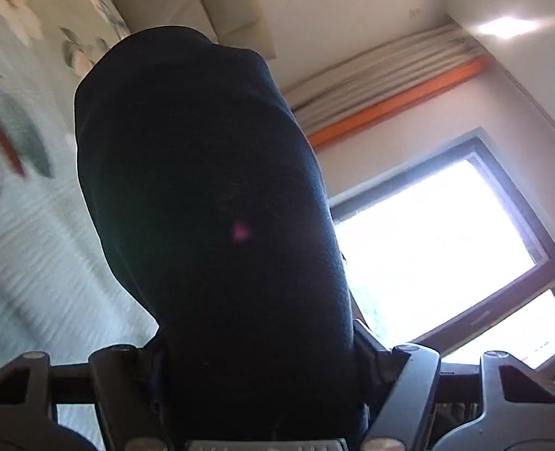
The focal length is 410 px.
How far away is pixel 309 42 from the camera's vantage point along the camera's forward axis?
234.1cm

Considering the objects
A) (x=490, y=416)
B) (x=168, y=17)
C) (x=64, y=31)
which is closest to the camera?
(x=490, y=416)

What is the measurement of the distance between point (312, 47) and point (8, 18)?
218.1 cm

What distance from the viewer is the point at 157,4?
1512mm

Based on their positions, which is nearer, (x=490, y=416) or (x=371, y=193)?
(x=490, y=416)

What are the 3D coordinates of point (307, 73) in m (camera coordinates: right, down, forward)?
(0.197, -0.990, 2.540)

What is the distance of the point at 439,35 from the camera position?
248.9 centimetres

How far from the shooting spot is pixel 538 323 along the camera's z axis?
6.262ft

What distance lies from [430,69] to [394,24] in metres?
0.397

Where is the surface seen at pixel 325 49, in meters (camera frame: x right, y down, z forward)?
(0.312, -1.121, 2.429)

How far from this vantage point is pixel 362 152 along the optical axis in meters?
2.437

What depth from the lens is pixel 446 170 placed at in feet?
7.735

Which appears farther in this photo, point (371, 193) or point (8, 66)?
point (371, 193)

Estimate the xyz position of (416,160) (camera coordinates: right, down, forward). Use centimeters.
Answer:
(84.1, -39.7, 235.7)

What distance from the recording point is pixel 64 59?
0.652m

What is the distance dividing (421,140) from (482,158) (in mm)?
417

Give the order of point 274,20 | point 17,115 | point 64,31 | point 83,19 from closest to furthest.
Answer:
point 17,115
point 64,31
point 83,19
point 274,20

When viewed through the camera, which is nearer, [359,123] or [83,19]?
[83,19]

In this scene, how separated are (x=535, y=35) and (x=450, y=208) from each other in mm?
1184

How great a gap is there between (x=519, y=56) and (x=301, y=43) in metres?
1.390

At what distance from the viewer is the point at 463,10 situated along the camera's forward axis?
2304 millimetres

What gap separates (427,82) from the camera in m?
2.415

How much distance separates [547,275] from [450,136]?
3.406 feet
